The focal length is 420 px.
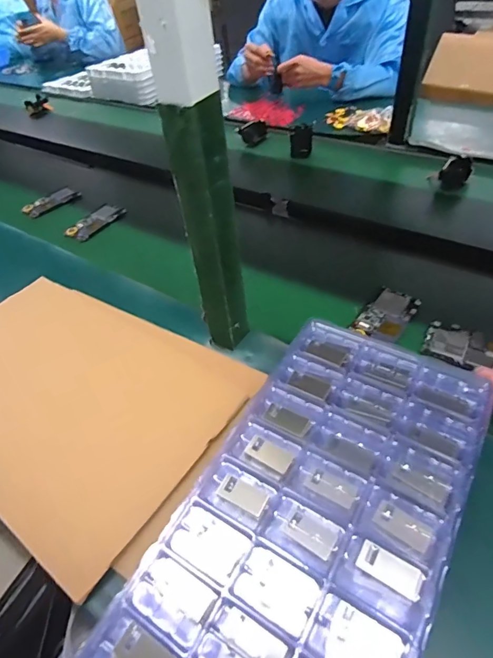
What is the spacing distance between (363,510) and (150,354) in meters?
0.349

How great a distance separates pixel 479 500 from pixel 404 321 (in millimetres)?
250

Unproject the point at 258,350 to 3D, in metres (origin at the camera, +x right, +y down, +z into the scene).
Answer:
(0.017, 0.029, 0.565)

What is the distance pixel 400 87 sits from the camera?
88.9cm

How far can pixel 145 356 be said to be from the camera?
1.915 feet

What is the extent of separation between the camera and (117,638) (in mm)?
310

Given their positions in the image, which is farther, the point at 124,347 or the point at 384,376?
the point at 124,347

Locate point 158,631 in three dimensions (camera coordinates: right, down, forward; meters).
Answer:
(-0.065, 0.224, 0.310)

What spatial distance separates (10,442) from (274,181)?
0.758 metres

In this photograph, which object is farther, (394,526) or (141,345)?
(141,345)

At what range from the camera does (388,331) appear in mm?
570

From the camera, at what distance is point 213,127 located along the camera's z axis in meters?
0.381

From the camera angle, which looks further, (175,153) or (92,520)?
(92,520)

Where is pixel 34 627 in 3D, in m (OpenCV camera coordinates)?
(-0.300, 0.422, 0.593)

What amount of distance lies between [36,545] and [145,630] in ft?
0.555

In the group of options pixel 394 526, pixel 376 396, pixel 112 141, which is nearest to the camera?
pixel 394 526

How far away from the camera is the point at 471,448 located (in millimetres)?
380

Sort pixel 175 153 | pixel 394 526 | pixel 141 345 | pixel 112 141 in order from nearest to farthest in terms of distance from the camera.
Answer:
pixel 394 526, pixel 175 153, pixel 141 345, pixel 112 141

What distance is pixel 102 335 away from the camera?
611mm

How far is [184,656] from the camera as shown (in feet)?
0.971

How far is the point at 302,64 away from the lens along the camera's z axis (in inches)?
43.87

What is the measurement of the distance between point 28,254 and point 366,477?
70.3 cm

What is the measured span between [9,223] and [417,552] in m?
0.914
